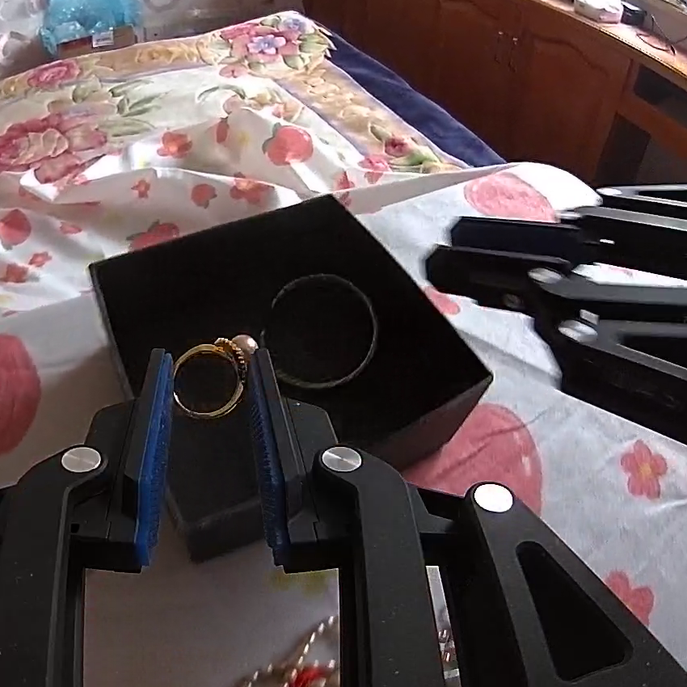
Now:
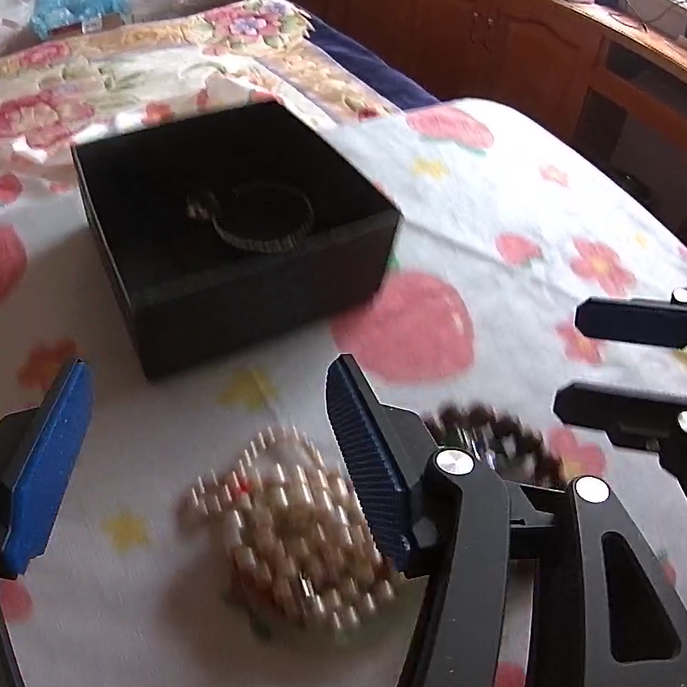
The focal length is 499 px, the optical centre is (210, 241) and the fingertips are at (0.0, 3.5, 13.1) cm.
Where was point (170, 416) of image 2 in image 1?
[221, 604]
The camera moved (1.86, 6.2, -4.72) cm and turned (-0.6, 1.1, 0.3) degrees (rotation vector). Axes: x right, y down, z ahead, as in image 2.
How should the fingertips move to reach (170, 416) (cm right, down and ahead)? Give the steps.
Same point in image 1: (221, 604)
Lens distortion: too large to triangulate
Depth ≈ 20.6 cm
Right of the camera ≈ -1.7 cm
Down from the camera ≈ 7.6 cm
Offset = (right, down, depth) - fingertips = (-1.7, 7.6, 20.6) - (0.0, 3.5, 13.1) = (-1.7, 4.1, 7.5) cm
Between the fingers? no
